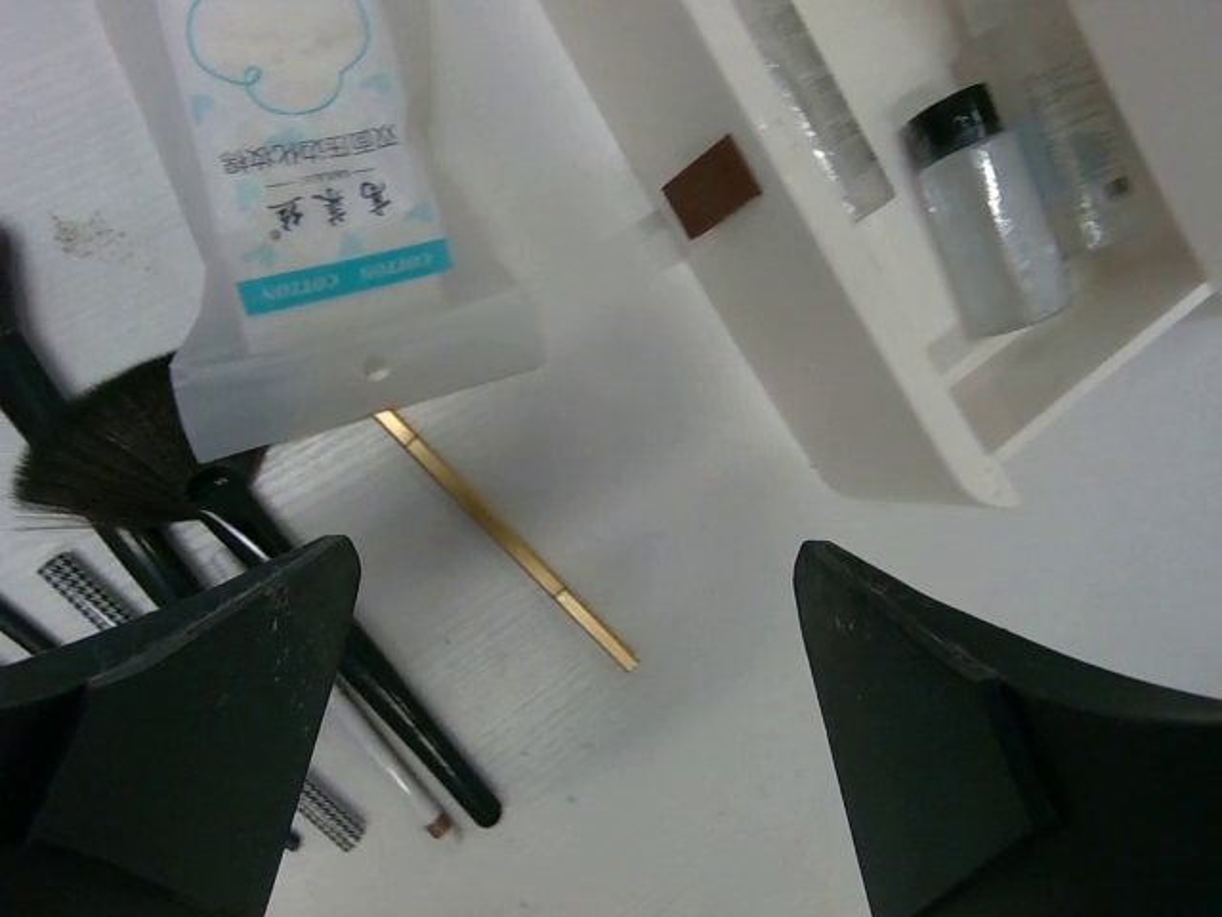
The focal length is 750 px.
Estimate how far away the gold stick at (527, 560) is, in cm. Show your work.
Physical size ≈ 12.6 cm
Edges: (383, 413), (633, 668)
Apparent size = √((633 - 383)² + (668 - 413)²) = 357 px
Distance = focal length × physical size / apparent size = 750 × 12.6 / 357 = 26.5 cm
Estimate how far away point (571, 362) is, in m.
0.268
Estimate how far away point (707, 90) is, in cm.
21.5
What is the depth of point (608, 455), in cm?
27.2
